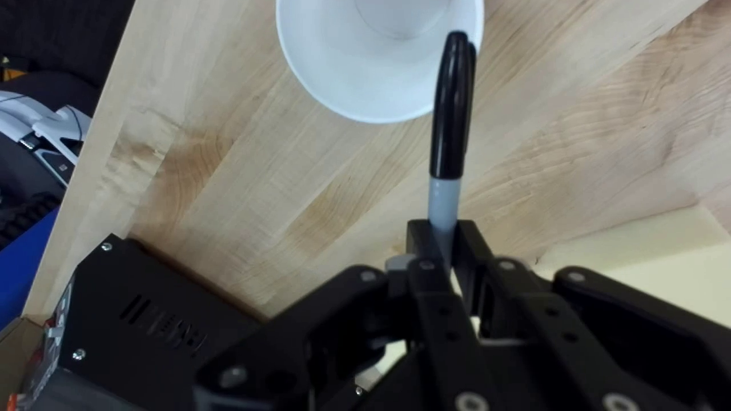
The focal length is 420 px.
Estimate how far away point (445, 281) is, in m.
0.119
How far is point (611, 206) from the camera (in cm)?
33.1
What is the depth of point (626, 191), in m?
0.322
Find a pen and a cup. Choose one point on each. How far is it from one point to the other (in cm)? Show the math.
Pen: at (455, 83), depth ≈ 13.5 cm
Cup: at (361, 44), depth ≈ 24.7 cm
Offset in the image plane ≈ 6.4 cm
Depth offset = 24.7 - 13.5 = 11.2 cm
Straight-line distance = √(offset in the image plane² + depth offset²) = √(6.4² + 11.2²) = 12.9 cm
